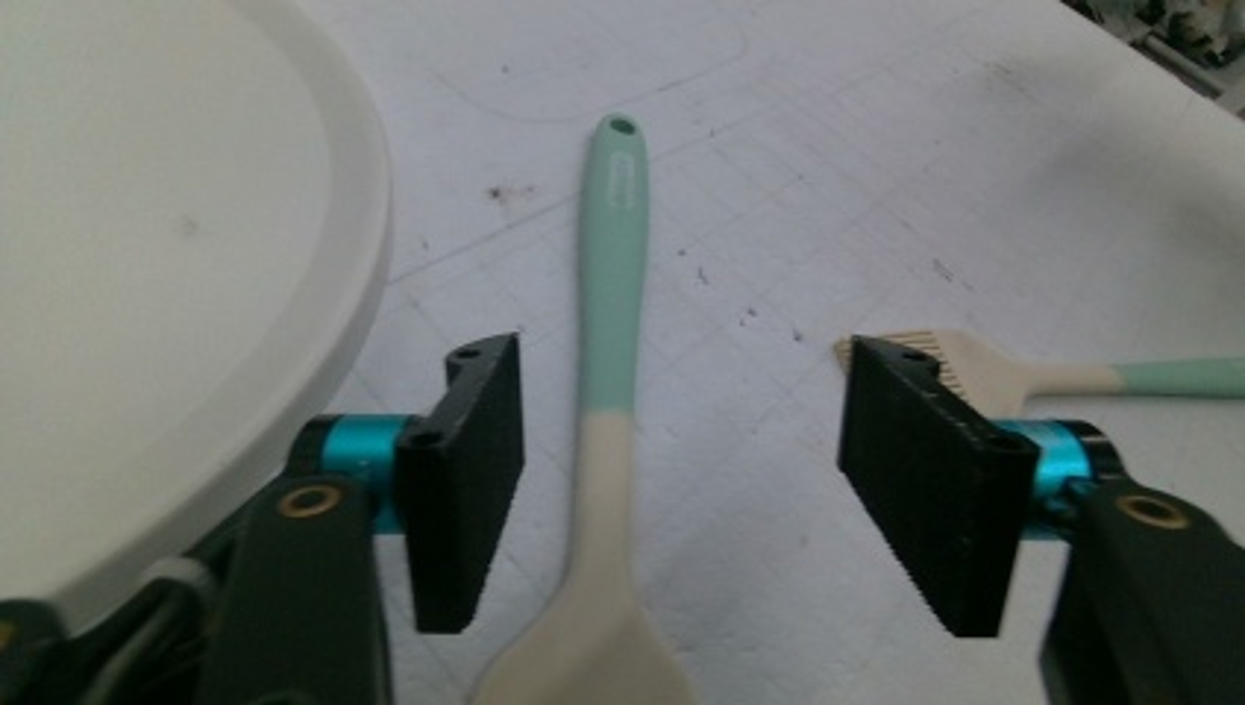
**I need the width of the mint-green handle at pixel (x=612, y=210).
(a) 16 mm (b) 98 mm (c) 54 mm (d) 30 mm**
a

